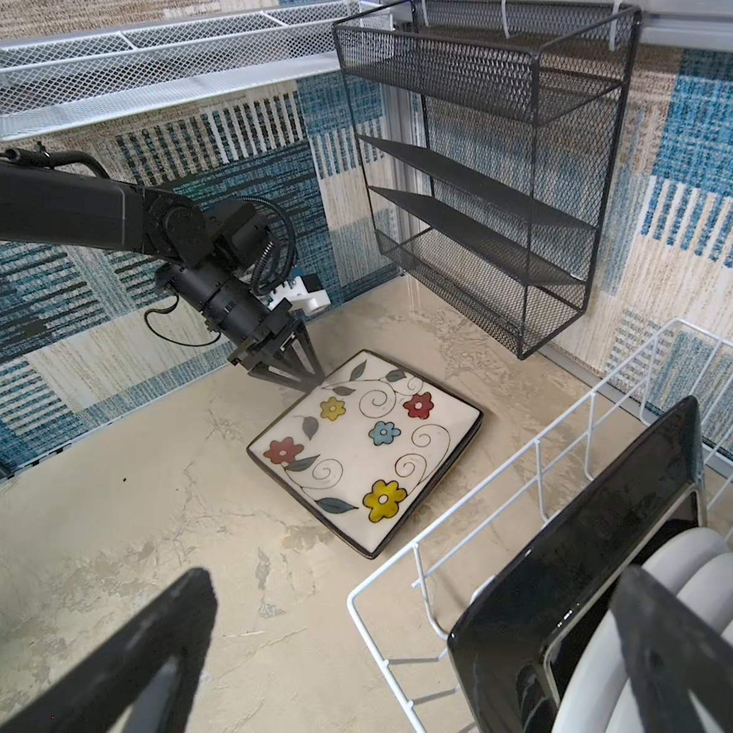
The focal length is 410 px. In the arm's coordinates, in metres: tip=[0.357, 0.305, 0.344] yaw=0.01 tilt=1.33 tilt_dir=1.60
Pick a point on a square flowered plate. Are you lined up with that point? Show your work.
Square flowered plate: pixel (367, 441)
Going straight down, the gripper lands: below the picture
Gap right in the picture ≈ -0.082 m
Gap up in the picture ≈ 0.292 m
Picture right, in the arm's axes = (cos(yaw), sin(yaw)) = (cos(0.01), sin(0.01)) = (1.000, 0.010)
Picture up, in the arm's axes = (-sin(yaw), cos(yaw)) = (-0.010, 1.000)
Move = gap right * picture right + gap up * picture up = -0.082 * (1.000, 0.010) + 0.292 * (-0.010, 1.000) = (-0.085, 0.291) m
New position = tip + move = (0.357, 0.305) + (-0.085, 0.291) = (0.272, 0.596) m
Distance to move = sqrt((-0.085)^2 + 0.291^2) = 0.303 m
Lined up (within 0.02 m)? 0.303 >= 0.02, so no
